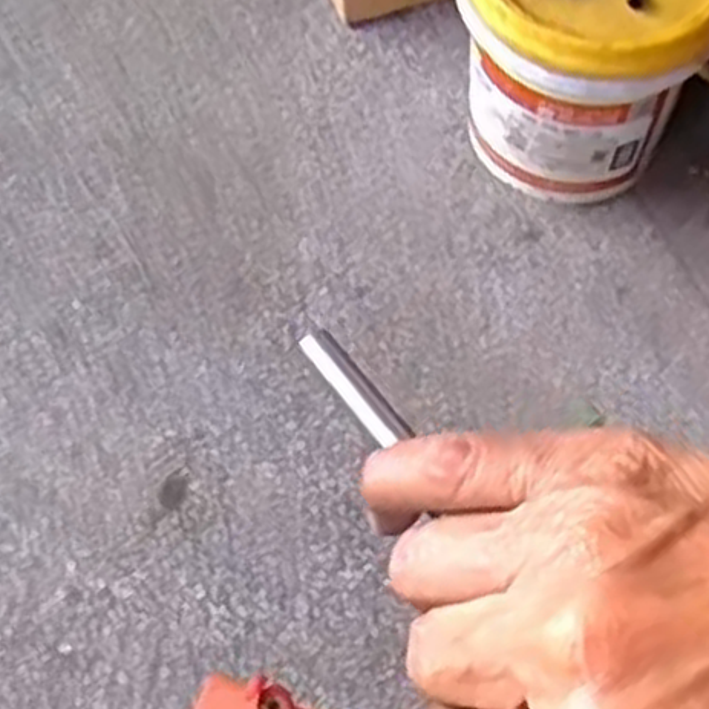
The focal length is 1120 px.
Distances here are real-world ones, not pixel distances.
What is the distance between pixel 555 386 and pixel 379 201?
0.654 ft

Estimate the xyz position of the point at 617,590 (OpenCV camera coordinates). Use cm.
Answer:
(4.5, 4.1, 18.7)

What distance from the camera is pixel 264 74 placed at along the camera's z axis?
2.985 feet

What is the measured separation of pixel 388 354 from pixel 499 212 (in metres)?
0.15

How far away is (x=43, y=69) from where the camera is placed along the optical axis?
91.5cm

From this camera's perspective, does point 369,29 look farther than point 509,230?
Yes

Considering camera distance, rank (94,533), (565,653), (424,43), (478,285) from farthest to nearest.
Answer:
(424,43) > (478,285) > (94,533) > (565,653)

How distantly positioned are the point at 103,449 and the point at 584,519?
1.931 feet

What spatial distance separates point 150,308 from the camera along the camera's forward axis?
0.80 metres

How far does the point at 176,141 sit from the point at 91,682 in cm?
41.1

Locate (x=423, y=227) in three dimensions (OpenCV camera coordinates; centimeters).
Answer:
(5.2, -9.4, 83.2)

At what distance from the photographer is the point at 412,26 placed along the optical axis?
3.048 ft

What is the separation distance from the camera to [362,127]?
0.89 meters

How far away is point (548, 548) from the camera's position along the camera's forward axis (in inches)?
7.88

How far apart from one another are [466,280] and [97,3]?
39.5 centimetres

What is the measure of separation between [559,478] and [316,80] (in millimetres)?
738

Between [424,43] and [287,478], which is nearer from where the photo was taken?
[287,478]

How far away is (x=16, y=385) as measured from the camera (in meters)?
0.77

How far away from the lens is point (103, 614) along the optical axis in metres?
0.69

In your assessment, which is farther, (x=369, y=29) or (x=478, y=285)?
(x=369, y=29)

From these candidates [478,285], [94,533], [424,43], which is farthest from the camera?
[424,43]

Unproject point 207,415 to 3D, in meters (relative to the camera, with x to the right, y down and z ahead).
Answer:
(-0.097, 0.041, 0.760)

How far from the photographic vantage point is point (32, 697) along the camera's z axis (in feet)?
2.19
